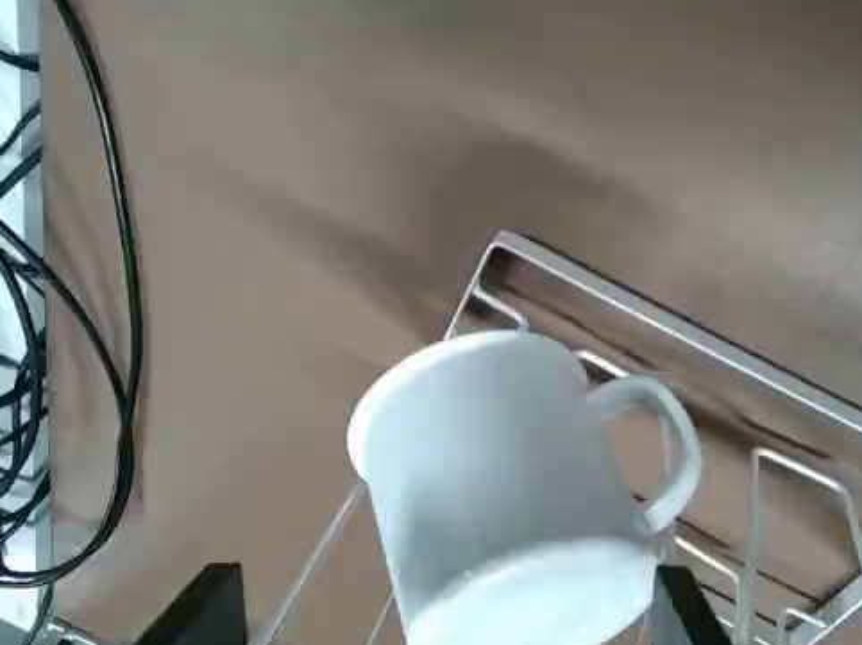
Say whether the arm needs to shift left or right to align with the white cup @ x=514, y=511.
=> right
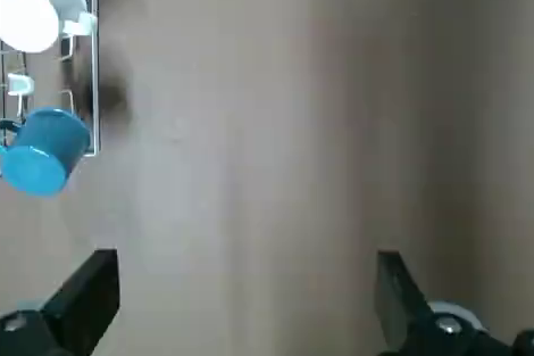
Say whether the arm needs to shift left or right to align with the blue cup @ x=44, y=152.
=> left
